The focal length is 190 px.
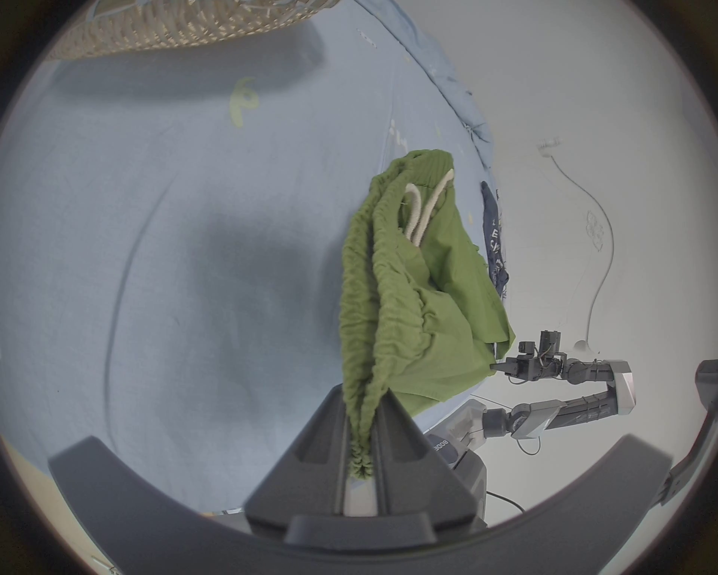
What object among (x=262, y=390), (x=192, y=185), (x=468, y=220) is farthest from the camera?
(x=468, y=220)

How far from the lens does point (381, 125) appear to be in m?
0.19

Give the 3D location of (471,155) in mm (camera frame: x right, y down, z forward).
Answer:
(427, -503, 589)

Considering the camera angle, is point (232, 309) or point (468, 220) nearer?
point (232, 309)

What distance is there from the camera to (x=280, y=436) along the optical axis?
102mm

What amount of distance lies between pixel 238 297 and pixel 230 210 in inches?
1.95

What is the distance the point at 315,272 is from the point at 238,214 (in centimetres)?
6.2

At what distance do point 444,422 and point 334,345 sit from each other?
0.36 metres

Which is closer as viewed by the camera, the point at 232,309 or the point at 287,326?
the point at 232,309

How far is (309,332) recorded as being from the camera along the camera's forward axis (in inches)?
4.95

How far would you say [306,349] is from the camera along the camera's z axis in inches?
4.84

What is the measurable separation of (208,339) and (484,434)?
0.65 m

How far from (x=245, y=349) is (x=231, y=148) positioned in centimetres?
12.0

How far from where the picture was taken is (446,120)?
0.42 metres

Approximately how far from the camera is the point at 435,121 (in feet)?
1.12

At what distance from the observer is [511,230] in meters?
0.90

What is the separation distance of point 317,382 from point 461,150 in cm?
69.9

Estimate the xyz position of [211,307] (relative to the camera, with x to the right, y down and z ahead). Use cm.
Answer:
(-7.7, 1.1, 8.4)

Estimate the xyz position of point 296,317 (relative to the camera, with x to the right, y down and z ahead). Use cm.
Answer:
(-4.0, 1.9, 12.0)

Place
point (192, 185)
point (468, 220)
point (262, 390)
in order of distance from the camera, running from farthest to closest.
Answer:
point (468, 220) → point (262, 390) → point (192, 185)

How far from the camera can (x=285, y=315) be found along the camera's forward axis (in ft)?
0.38

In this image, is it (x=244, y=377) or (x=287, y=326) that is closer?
(x=244, y=377)

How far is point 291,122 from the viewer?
116 millimetres
